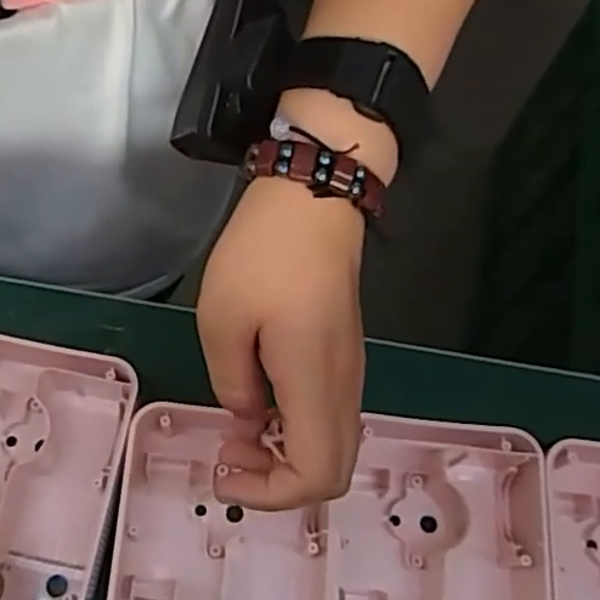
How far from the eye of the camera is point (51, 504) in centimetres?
36.7

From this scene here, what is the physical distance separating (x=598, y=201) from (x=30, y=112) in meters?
0.678

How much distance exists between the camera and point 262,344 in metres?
0.261

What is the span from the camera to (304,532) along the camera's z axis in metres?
0.369

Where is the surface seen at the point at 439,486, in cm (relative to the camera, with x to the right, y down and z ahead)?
(6.8, 9.4, 38.7)

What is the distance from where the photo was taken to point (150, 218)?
0.418 m

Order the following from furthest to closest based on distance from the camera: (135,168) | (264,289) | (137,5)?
(135,168)
(137,5)
(264,289)

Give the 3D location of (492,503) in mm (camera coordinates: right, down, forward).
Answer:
(96, 104, 395)

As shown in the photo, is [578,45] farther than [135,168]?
Yes

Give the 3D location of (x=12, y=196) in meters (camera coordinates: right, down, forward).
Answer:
(-0.144, -0.051, 0.365)

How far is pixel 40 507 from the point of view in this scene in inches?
14.43

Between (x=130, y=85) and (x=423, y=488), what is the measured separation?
0.243 metres

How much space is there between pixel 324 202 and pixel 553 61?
3.121ft

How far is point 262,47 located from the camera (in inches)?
11.38

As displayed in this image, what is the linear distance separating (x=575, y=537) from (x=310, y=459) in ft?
0.672

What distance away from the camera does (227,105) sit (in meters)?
0.292

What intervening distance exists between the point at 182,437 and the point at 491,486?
0.160 metres

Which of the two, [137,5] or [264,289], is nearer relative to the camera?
[264,289]

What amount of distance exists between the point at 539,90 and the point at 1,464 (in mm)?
980

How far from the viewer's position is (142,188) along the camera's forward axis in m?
0.389

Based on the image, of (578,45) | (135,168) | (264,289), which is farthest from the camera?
(578,45)

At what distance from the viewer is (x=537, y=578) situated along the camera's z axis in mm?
368

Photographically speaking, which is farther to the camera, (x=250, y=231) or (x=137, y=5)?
(x=137, y=5)
